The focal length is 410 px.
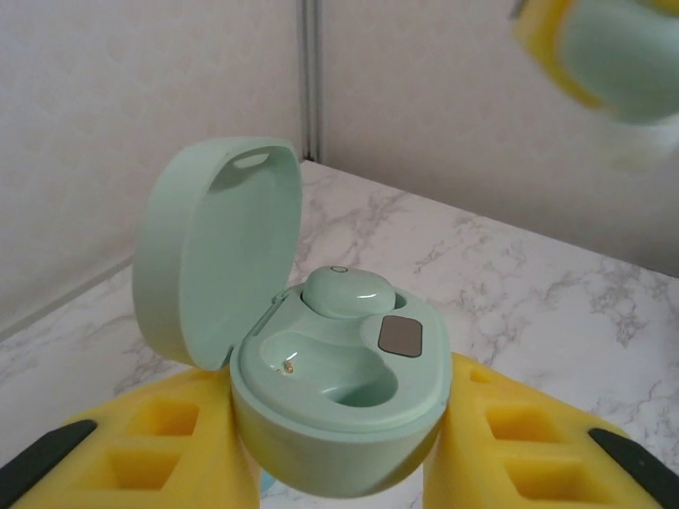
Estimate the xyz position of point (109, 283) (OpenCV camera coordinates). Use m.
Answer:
(-0.306, 0.040, 0.552)

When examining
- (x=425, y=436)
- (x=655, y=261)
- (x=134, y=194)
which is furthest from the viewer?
(x=655, y=261)

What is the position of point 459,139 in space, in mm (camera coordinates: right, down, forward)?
(216, -201, 728)

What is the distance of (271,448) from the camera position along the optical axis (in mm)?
63

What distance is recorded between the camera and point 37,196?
483mm

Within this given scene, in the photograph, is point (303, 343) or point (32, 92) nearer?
point (303, 343)

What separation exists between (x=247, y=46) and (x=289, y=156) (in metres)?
0.671

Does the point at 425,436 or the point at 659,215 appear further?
the point at 659,215

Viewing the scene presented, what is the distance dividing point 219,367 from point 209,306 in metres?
0.012

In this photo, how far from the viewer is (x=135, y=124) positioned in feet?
1.817

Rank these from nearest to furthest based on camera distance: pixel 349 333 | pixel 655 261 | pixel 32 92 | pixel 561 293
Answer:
pixel 349 333
pixel 32 92
pixel 561 293
pixel 655 261

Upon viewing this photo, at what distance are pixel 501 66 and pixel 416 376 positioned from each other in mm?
686

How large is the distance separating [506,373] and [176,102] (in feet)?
1.849

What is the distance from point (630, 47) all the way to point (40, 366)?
1.814 feet

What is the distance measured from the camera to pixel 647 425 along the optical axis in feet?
1.322

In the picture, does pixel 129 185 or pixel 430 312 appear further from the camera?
pixel 129 185

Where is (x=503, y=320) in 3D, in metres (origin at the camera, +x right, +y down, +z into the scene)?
(0.206, 0.083, 0.511)

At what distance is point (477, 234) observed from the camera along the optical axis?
0.658 m

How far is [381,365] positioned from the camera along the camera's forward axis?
7.3cm

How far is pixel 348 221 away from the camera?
684 millimetres

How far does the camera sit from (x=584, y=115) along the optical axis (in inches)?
23.74

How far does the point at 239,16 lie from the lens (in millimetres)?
633

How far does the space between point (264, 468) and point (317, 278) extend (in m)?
0.041
